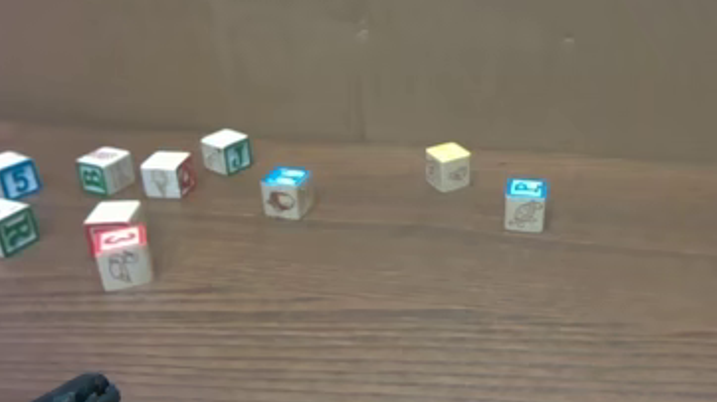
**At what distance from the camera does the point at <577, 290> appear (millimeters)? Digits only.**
414

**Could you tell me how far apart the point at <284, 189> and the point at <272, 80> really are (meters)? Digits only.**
0.181

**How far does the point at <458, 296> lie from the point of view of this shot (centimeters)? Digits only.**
42.0

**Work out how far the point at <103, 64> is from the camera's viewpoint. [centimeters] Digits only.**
70.6

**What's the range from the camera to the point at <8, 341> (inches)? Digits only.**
16.6

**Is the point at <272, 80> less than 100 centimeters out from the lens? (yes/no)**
yes

